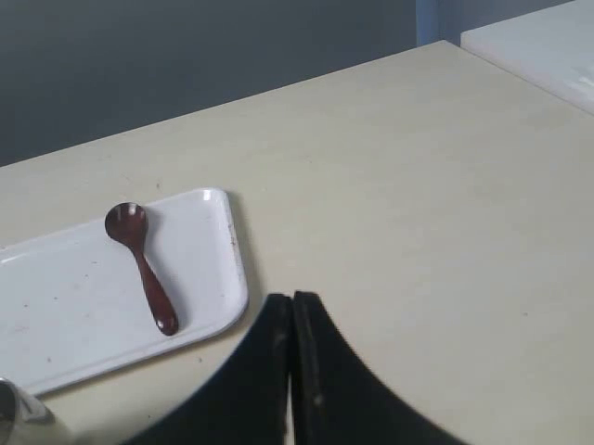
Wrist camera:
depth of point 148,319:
352 millimeters
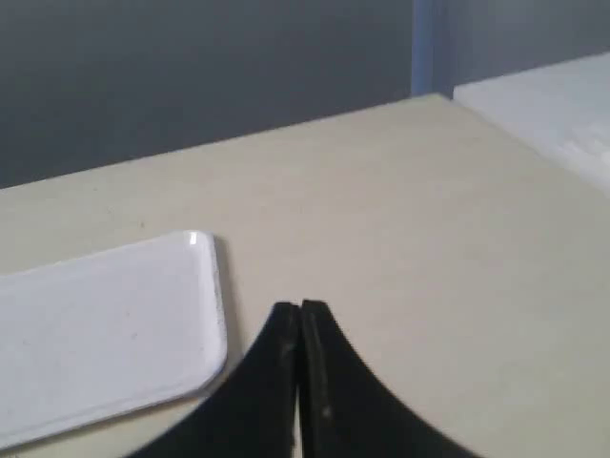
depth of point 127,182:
608 millimeters
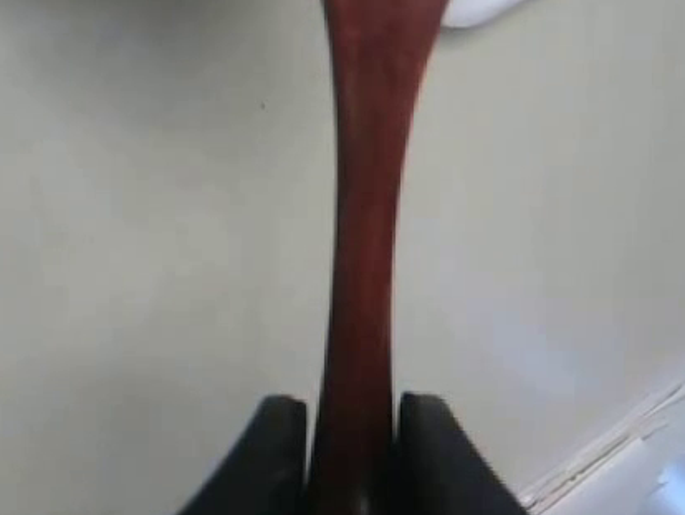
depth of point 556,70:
317 millimeters
